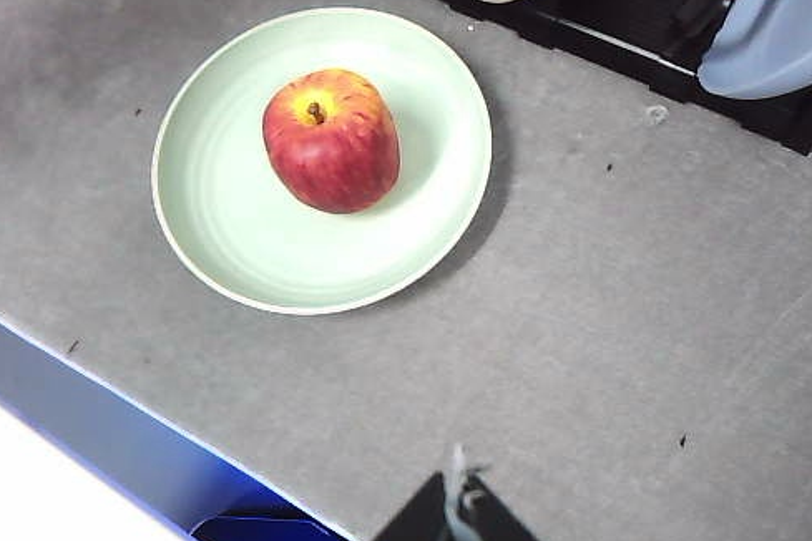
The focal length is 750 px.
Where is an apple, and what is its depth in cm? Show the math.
Position in the image: (331, 140)
Edges: (300, 76), (366, 208)
Apparent span = √((366 − 300)² + (208 − 76)²) = 148 px
Physical span ≈ 7.6 cm
Depth = focal length × physical span ÷ apparent span = 750 × 7.6 ÷ 148 = 38.5 cm
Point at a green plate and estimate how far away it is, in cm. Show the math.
Position in the image: (244, 234)
Edges: (153, 160), (490, 160)
Apparent span = 490 − 153 = 337 px
Physical span ≈ 19.7 cm
Depth = focal length × physical span ÷ apparent span = 750 × 19.7 ÷ 337 = 43.8 cm
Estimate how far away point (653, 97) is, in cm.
44.9
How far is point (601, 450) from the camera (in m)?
0.39
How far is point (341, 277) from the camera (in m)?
0.43
